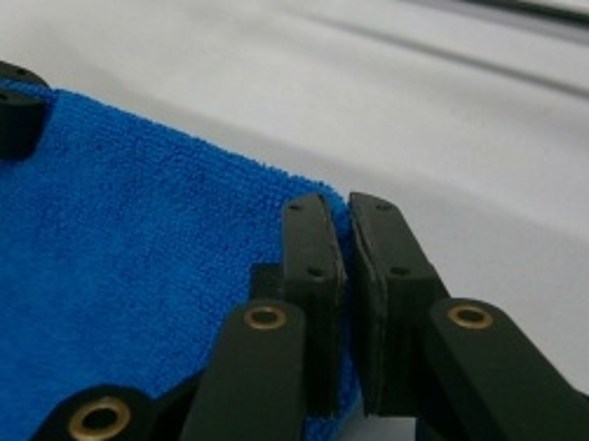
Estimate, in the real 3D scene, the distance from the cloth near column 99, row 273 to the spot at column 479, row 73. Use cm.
approx. 13.1 centimetres
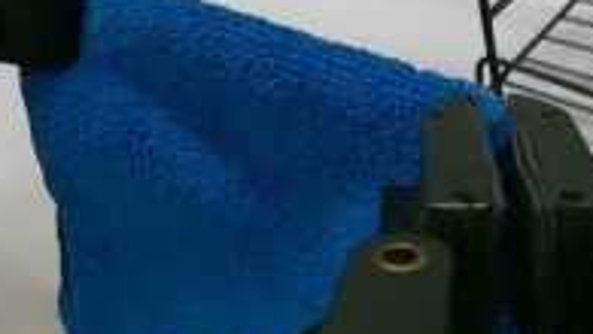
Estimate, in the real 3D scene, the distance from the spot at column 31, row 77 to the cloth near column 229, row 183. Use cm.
approx. 6.5 centimetres
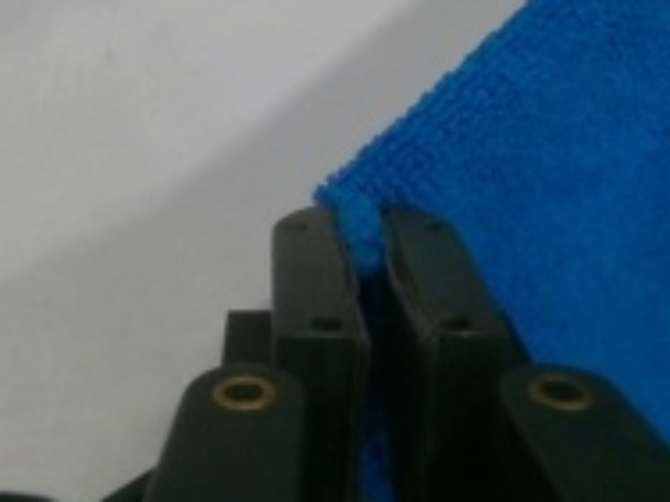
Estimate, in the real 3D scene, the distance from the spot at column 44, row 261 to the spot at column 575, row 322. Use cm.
approx. 8.6 centimetres
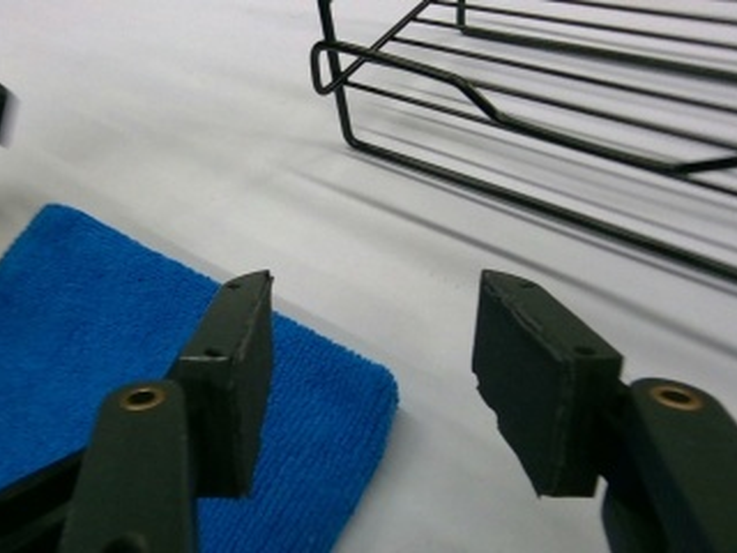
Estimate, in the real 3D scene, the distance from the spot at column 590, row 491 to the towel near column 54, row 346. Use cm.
approx. 17.0 centimetres
